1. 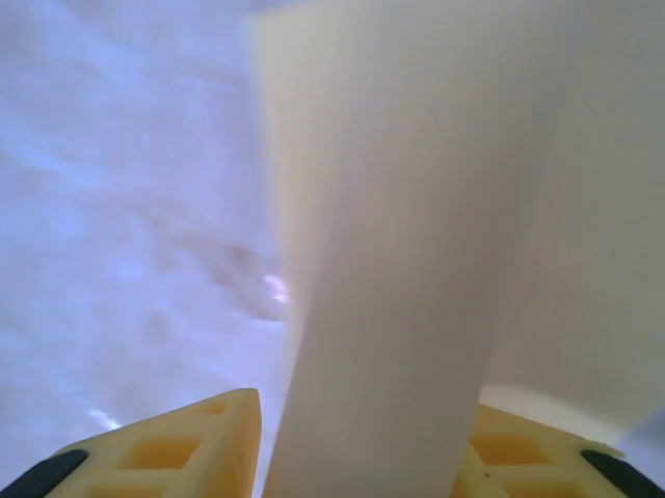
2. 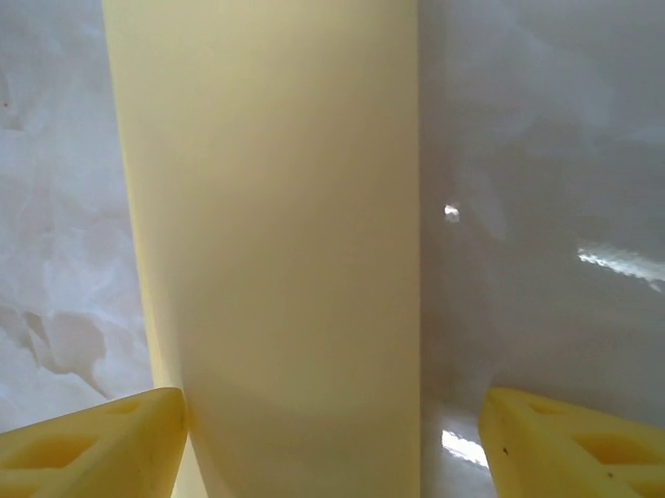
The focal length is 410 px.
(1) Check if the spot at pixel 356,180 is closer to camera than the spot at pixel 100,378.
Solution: yes
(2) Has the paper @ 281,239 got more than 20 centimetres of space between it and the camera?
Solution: no
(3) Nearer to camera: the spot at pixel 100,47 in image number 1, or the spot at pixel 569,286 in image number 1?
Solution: the spot at pixel 569,286 in image number 1
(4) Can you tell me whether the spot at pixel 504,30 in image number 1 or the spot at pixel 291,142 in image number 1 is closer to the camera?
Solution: the spot at pixel 504,30 in image number 1
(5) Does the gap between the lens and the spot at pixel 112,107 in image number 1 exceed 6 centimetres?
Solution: yes
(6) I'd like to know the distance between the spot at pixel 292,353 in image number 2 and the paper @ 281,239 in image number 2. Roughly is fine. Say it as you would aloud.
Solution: three centimetres
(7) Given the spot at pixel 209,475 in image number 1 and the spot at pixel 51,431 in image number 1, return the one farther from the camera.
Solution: the spot at pixel 51,431 in image number 1
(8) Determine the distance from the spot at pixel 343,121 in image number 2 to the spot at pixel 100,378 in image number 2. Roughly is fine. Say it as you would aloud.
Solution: twelve centimetres
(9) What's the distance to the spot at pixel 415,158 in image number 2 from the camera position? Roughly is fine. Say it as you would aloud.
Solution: nine centimetres
